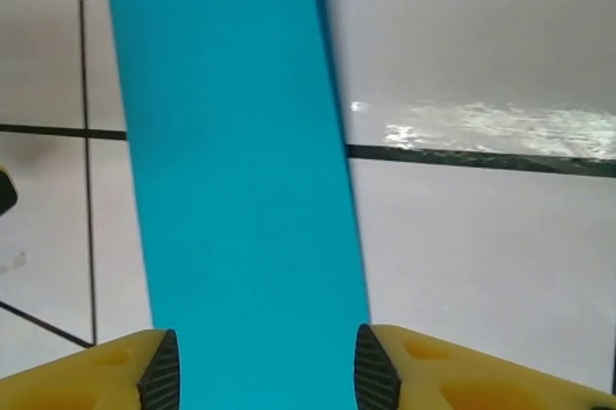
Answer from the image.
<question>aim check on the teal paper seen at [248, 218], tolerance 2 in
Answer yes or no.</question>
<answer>Yes</answer>
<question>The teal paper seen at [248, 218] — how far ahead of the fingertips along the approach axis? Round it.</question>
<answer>Around 9 cm to go.</answer>
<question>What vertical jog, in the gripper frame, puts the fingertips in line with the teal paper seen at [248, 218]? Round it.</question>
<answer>Shift 3 cm down.</answer>
